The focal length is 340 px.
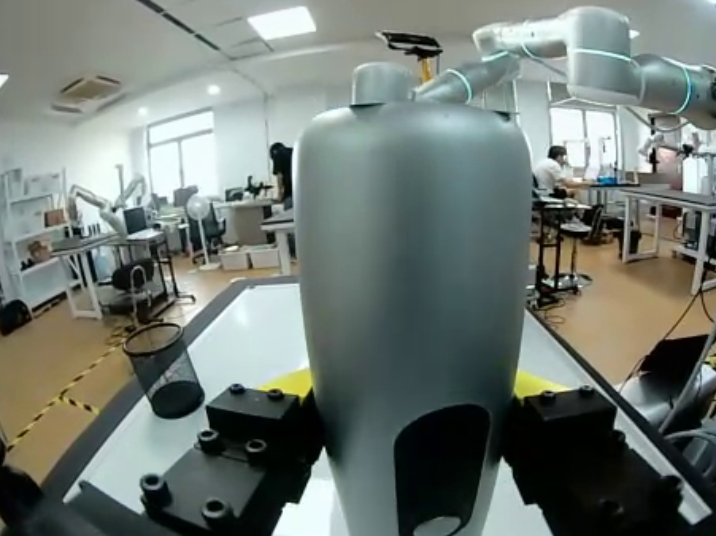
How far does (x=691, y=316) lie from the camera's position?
1.403 meters

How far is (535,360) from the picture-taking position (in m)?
0.382

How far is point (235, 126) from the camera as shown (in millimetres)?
5189

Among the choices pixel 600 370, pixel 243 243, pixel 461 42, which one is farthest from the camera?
pixel 243 243

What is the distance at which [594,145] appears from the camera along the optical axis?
4.096m

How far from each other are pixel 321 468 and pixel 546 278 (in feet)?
8.788

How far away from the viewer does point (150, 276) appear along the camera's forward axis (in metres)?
1.708

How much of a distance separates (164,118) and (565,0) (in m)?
6.442

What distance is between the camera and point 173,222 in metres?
2.869

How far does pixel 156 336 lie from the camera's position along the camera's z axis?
38.3 cm

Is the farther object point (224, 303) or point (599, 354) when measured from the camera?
point (599, 354)

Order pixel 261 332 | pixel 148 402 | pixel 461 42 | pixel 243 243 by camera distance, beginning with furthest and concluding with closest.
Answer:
pixel 243 243
pixel 461 42
pixel 261 332
pixel 148 402

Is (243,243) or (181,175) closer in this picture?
(243,243)

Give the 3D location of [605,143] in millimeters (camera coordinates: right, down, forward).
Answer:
(3974, -2032, 4095)

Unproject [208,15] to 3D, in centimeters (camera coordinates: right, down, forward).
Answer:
(-148.3, -220.3, 217.0)

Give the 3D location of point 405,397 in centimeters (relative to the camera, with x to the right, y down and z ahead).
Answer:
(1.0, 3.0, 7.2)

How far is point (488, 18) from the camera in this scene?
2618mm

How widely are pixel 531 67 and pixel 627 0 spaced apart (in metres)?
2.426

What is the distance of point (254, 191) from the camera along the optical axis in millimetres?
4542

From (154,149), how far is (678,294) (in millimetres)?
7924

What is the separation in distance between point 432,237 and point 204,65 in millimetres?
4652

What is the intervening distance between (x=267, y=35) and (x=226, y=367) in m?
3.580

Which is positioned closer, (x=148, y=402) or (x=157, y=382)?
(x=157, y=382)
